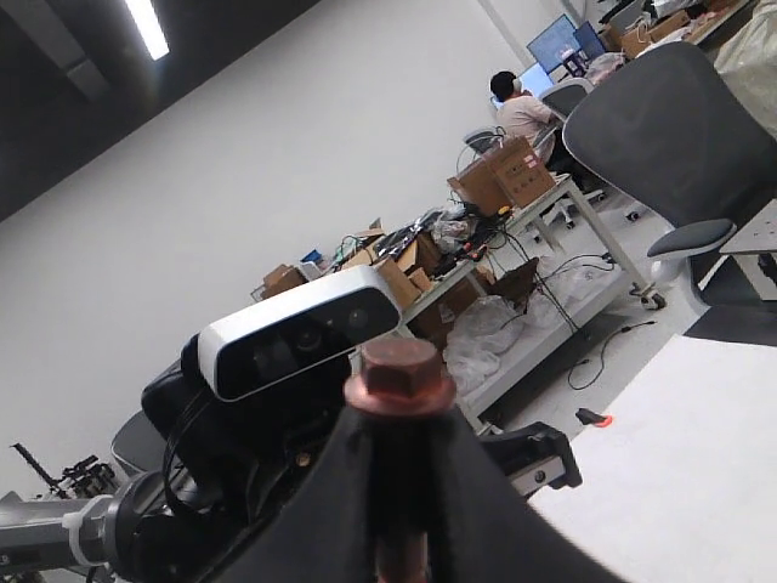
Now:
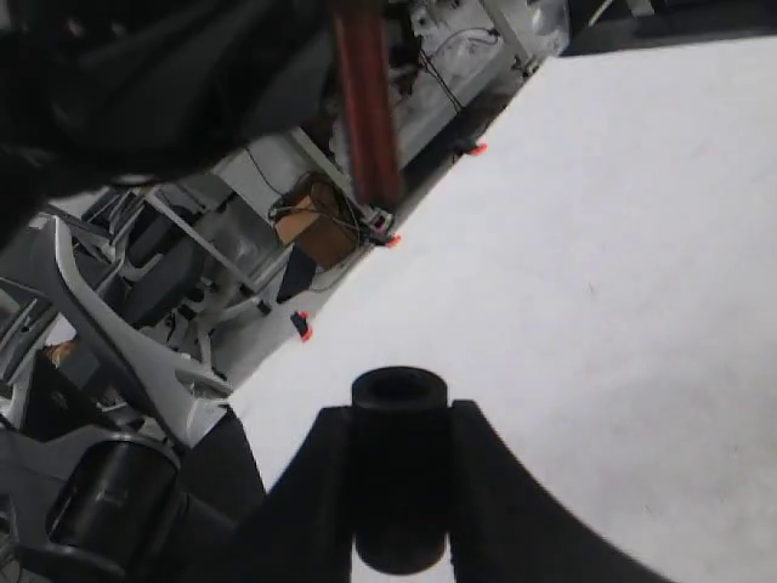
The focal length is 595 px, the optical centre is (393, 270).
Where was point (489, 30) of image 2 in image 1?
[604, 256]
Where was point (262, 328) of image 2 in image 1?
hidden
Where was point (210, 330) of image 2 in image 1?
hidden
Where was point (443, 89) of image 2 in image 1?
[559, 310]
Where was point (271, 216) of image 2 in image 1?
hidden
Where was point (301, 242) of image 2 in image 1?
hidden
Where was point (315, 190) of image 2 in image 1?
hidden
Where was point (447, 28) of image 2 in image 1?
[562, 252]
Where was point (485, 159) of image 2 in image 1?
[611, 437]
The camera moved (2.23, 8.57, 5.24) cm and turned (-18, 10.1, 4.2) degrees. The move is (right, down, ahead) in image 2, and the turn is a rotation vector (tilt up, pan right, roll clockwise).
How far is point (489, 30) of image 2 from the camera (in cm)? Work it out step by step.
Match in image 1: (604, 256)
Lens distortion: small
Without the rotation = (604, 256) rotated by (18, -10.1, -4.2) degrees = (492, 54)
Disparity in y = 54 - 30 = 24 px
Pixels from centre = 54 - 270 = -216 px
Depth = (focal length * move down - pixels from centre * move ahead) / disparity = (595 * 8.57 - (-216) * 5.24) / 24 = (5099.15 - (-1131.84)) / 24 = 6230.99 / 24 = 259.6 cm
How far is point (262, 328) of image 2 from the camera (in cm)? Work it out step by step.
Match in image 1: hidden, so can't triangulate
Estimated depth: about 265.9 cm
